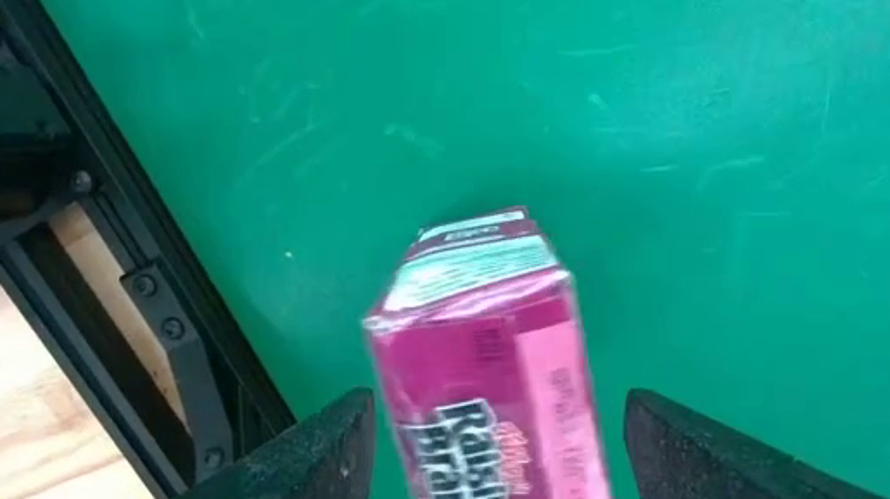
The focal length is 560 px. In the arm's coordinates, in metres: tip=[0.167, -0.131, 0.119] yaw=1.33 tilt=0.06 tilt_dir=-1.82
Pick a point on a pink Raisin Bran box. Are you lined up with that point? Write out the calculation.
Pink Raisin Bran box: at (470, 325)
Where the gripper would land: (502, 411)
Error right in the picture ~ -0.006 m
Error up in the picture ~ 0.018 m
Picture right, in the arm's axes = (cos(yaw), sin(yaw)) = (cos(1.33), sin(1.33)) = (0.238, 0.971)
Picture up, in the arm's axes = (-sin(yaw), cos(yaw)) = (-0.971, 0.238)
Move = error right * picture right + error up * picture up = -0.006 * (0.238, 0.971) + 0.018 * (-0.971, 0.238) = (-0.019, -0.002) m
Goal = tip + move = (0.167, -0.131) + (-0.019, -0.002) = (0.148, -0.133) m
Distance to move = sqrt((-0.019)**2 + (-0.002)**2) = 0.019 m
Lined up (within 0.02 m)? 0.019 < 0.02, so yes
